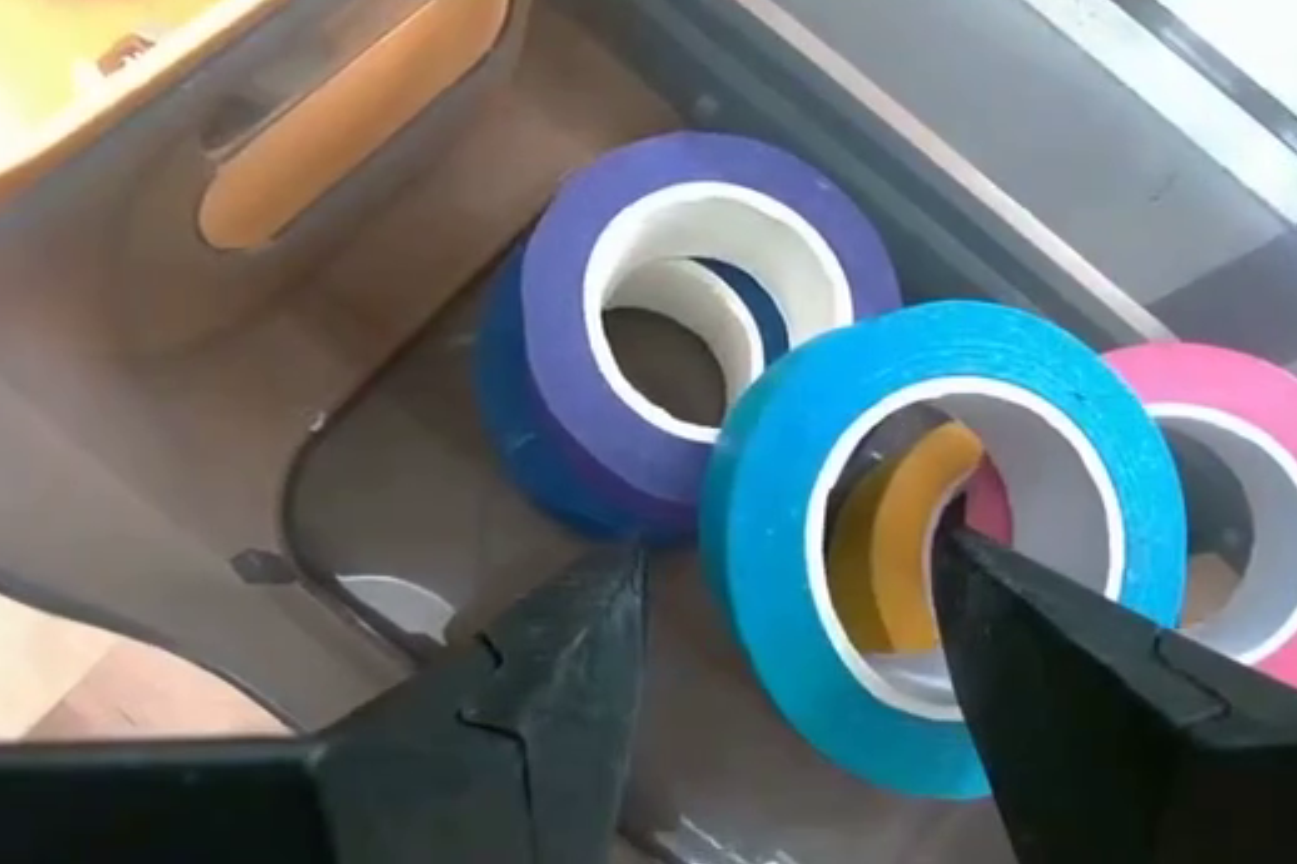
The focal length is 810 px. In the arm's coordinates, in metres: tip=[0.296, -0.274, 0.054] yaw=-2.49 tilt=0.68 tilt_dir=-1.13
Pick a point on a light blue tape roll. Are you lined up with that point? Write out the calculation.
Light blue tape roll: at (777, 534)
Where the gripper would land, going straight down: (807, 554)
Gap right in the image ≈ -0.007 m
Gap up in the image ≈ 0.001 m
Image right, in the arm's axes = (cos(yaw), sin(yaw)) = (cos(-2.49), sin(-2.49)) = (-0.795, -0.606)
Image up, in the arm's axes = (-sin(yaw), cos(yaw)) = (0.606, -0.795)
Move = gap right × image right + gap up × image up = -0.007 × (-0.795, -0.606) + 0.001 × (0.606, -0.795) = (0.006, 0.003) m
Target = tip + move = (0.296, -0.274) + (0.006, 0.003) = (0.302, -0.271) m
Distance to move = √(0.006² + 0.003²) = 0.007 m
Lined up (within 0.02 m)? 0.007 < 0.02, so yes
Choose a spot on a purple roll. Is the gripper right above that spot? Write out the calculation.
Purple roll: at (677, 309)
Where the gripper would land, going straight down: (807, 554)
Gap right in the image ≈ -0.013 m
Gap up in the image ≈ 0.057 m
Image right, in the arm's axes = (cos(yaw), sin(yaw)) = (cos(-2.49), sin(-2.49)) = (-0.795, -0.606)
Image up, in the arm's axes = (-sin(yaw), cos(yaw)) = (0.606, -0.795)
Move = gap right × image right + gap up × image up = -0.013 × (-0.795, -0.606) + 0.057 × (0.606, -0.795) = (0.045, -0.037) m
Target = tip + move = (0.296, -0.274) + (0.045, -0.037) = (0.341, -0.311) m
Distance to move = √(0.045² + (-0.037)²) = 0.058 m
Lined up (within 0.02 m)? 0.058 ≥ 0.02, so no
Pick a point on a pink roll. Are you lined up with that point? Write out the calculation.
Pink roll: at (1263, 519)
Where the gripper would land, going straight down: (807, 554)
Gap right in the image ≈ 0.079 m
Gap up in the image ≈ 0.009 m
Image right, in the arm's axes = (cos(yaw), sin(yaw)) = (cos(-2.49), sin(-2.49)) = (-0.795, -0.606)
Image up, in the arm's axes = (-sin(yaw), cos(yaw)) = (0.606, -0.795)
Move = gap right × image right + gap up × image up = 0.079 × (-0.795, -0.606) + 0.009 × (0.606, -0.795) = (-0.057, -0.055) m
Target = tip + move = (0.296, -0.274) + (-0.057, -0.055) = (0.239, -0.329) m
Distance to move = √((-0.057)² + (-0.055)²) = 0.079 m
Lined up (within 0.02 m)? 0.079 ≥ 0.02, so no
